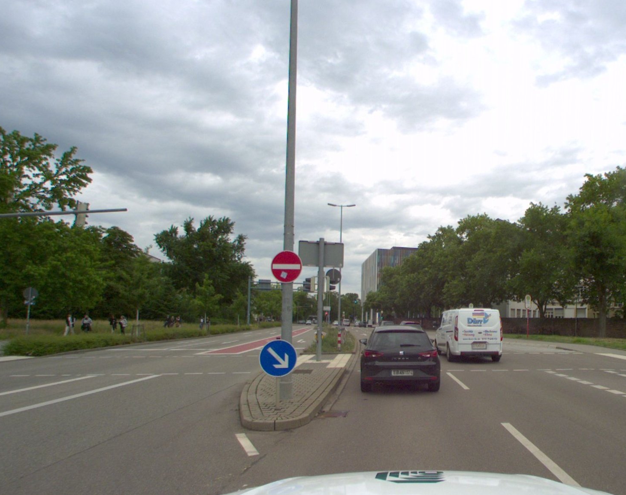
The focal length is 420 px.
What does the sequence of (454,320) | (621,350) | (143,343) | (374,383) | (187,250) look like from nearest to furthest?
1. (374,383)
2. (454,320)
3. (621,350)
4. (143,343)
5. (187,250)

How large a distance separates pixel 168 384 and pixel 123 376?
3.04m

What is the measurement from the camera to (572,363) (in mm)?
12818

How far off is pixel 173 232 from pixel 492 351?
225 feet

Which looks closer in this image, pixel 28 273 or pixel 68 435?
pixel 68 435

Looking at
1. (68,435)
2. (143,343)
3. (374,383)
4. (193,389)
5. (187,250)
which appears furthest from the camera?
(187,250)

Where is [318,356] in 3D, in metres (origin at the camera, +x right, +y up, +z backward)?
(0.29, -4.02, -15.50)

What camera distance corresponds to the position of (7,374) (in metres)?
15.5

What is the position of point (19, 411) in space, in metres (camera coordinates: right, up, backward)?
(-5.30, -3.08, -8.74)

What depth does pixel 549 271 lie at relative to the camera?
4518 centimetres

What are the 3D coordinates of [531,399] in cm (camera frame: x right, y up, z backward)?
(423, -286, -711)

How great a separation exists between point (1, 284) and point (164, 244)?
129 ft

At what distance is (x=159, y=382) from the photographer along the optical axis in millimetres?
12039

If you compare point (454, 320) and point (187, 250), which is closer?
point (454, 320)

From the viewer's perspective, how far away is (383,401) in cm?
764

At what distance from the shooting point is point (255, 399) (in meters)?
7.87

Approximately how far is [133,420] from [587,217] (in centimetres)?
2853

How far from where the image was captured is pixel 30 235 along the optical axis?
33.3m

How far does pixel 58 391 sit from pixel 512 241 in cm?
4984

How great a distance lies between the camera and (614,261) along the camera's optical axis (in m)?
24.9

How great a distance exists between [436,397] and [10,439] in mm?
6727

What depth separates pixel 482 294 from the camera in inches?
2223

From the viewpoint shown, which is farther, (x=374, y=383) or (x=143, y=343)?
(x=143, y=343)
